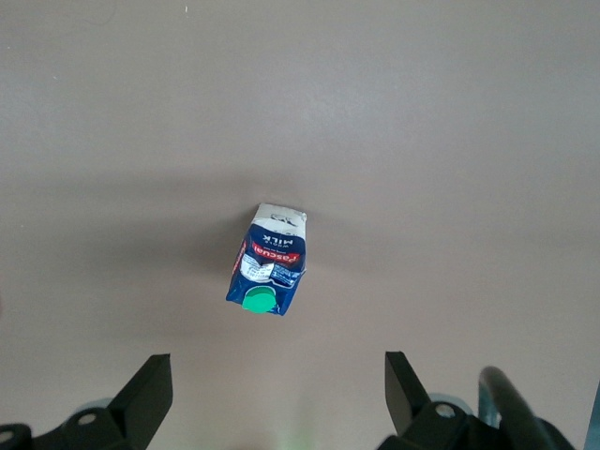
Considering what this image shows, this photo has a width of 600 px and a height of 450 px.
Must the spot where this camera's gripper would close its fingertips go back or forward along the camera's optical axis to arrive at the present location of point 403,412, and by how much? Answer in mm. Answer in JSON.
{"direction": "back", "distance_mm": 40}

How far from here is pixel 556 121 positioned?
56.2 centimetres

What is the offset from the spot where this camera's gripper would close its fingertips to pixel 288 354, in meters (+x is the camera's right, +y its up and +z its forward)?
(-0.013, -0.162, 0.461)

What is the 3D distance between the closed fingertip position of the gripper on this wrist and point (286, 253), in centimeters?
25.3

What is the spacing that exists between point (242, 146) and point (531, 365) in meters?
0.648

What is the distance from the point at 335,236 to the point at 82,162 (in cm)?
39.3

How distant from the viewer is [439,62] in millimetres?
529

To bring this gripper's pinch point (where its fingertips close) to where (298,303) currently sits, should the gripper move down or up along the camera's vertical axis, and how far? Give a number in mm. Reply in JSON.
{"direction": "down", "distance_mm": 68}

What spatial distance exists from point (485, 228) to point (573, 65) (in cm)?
27.4

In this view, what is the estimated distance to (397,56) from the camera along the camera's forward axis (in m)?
0.524

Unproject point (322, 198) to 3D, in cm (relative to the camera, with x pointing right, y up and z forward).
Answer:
(3.2, 4.4, 56.5)

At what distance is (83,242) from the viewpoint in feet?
1.818

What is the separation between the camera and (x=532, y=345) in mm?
655

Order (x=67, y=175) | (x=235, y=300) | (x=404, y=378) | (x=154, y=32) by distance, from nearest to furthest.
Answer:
(x=404, y=378), (x=235, y=300), (x=154, y=32), (x=67, y=175)

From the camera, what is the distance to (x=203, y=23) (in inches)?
19.54

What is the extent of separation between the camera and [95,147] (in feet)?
1.717

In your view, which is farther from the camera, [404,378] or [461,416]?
[404,378]

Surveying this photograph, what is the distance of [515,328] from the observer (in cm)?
64.4

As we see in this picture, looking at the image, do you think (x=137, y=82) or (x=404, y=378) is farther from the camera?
(x=137, y=82)

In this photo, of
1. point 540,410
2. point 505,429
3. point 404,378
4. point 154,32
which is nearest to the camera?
point 505,429

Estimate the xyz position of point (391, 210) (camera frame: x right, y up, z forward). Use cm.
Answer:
(14.2, 2.5, 57.7)

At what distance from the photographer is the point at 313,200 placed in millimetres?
564

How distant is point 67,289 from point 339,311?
1.439 ft

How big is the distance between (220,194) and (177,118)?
0.410 ft

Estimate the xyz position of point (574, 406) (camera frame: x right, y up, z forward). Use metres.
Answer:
(0.525, -0.347, 0.695)

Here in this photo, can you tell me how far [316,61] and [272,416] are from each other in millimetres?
600

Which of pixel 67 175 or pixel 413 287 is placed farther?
pixel 413 287
